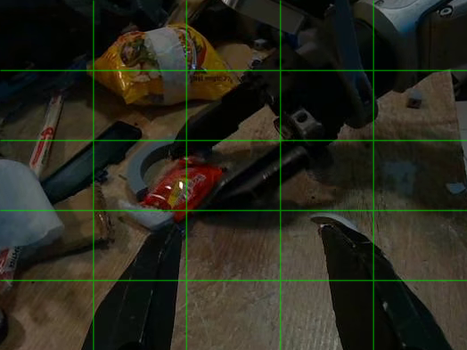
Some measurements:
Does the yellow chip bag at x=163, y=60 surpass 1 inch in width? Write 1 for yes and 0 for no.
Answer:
1
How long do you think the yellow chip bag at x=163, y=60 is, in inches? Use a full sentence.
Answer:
The object referred to as the yellow chip bag at x=163, y=60 is roughly 4.4 inches long.
